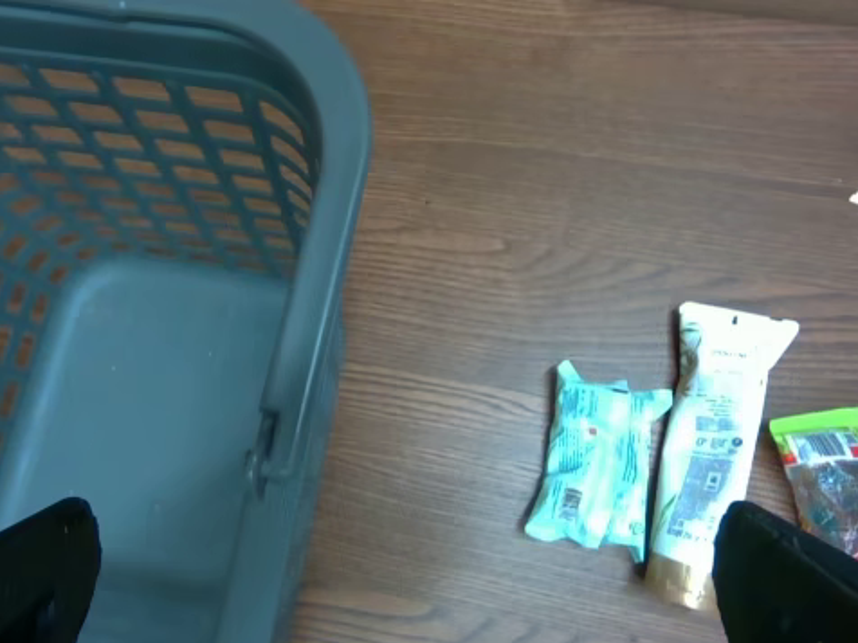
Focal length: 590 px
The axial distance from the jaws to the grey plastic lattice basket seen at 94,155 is 25.7 centimeters.
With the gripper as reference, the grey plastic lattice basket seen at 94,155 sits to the left.
